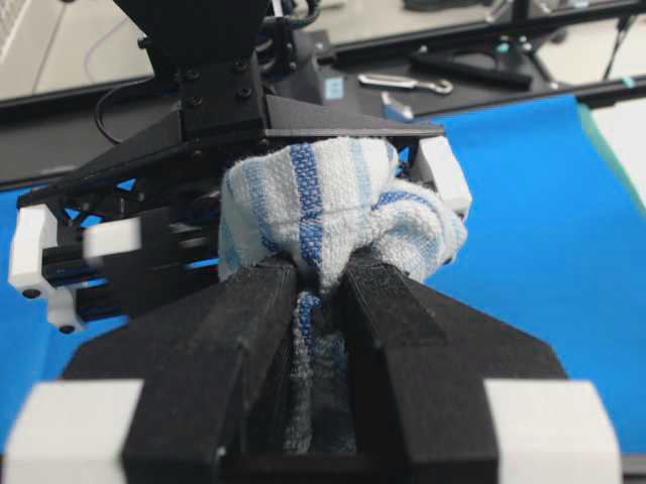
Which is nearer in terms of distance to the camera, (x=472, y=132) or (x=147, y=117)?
(x=472, y=132)

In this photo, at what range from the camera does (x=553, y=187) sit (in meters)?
0.59

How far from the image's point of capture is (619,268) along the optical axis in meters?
0.51

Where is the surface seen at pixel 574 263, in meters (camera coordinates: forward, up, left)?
(0.521, -0.021, -0.214)

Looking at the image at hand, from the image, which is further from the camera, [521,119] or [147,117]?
[147,117]

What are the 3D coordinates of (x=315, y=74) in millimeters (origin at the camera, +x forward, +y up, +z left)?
(657, 167, -4)

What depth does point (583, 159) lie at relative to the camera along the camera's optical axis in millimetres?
610

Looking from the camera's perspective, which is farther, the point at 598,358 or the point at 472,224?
the point at 472,224

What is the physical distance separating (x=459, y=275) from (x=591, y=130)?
0.782 ft

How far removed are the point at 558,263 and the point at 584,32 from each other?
0.42 metres

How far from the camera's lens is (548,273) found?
51.7cm

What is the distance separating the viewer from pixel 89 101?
80.8 centimetres

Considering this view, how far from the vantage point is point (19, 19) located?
96.67 inches

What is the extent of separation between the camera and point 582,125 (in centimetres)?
64.4

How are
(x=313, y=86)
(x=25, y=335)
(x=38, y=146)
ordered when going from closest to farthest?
1. (x=25, y=335)
2. (x=313, y=86)
3. (x=38, y=146)

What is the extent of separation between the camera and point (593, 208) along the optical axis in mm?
563

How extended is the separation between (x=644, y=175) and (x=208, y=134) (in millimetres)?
499

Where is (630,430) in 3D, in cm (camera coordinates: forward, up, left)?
(41.4, -12.5, -20.7)

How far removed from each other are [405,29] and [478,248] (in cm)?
43.8

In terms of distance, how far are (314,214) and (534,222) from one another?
0.46 m

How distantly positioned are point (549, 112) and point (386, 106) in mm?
167

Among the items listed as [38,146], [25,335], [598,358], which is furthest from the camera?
[38,146]

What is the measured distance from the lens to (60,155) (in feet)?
2.42
